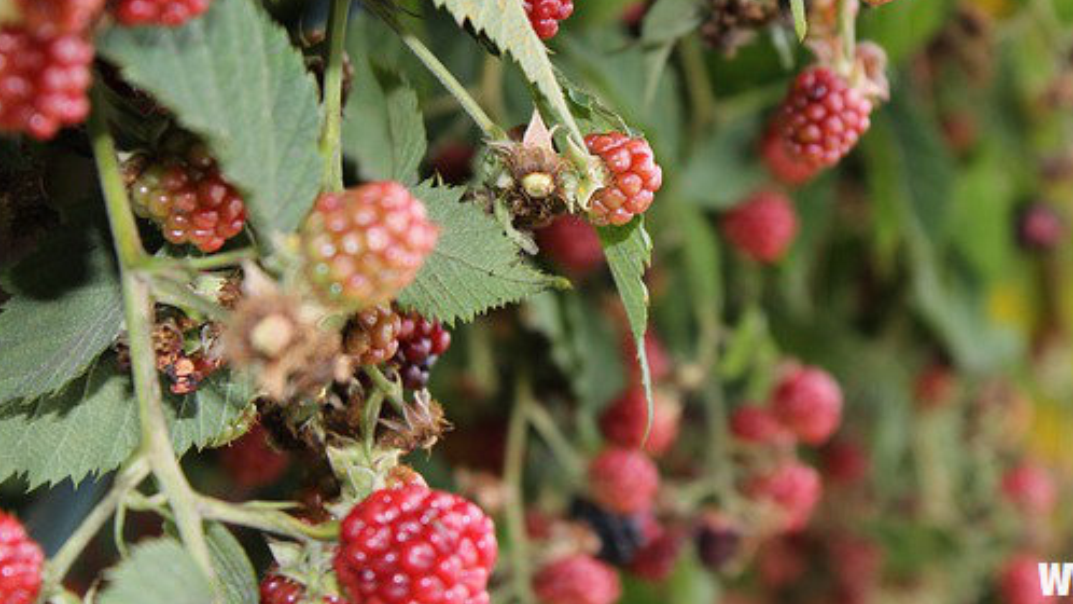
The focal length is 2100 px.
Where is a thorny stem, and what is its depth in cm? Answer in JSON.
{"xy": [141, 348], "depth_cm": 29.0}
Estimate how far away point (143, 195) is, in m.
0.298
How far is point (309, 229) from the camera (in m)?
0.282
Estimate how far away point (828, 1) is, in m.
0.386
